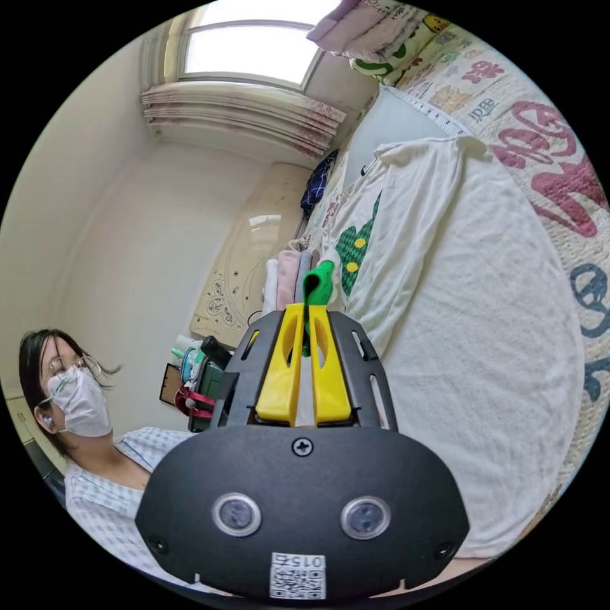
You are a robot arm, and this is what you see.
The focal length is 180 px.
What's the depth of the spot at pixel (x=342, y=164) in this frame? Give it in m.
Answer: 1.31 meters
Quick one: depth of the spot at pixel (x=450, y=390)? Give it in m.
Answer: 0.16 meters
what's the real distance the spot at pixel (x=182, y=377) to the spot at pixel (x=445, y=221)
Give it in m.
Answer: 1.95 meters
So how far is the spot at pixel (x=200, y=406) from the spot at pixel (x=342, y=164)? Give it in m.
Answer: 2.50 meters
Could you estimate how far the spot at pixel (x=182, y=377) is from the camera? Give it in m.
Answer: 1.37 meters
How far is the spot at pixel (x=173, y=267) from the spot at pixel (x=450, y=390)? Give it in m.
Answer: 2.48 meters
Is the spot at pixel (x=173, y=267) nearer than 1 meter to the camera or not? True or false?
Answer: false
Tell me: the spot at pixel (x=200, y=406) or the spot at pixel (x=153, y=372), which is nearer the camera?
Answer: the spot at pixel (x=200, y=406)
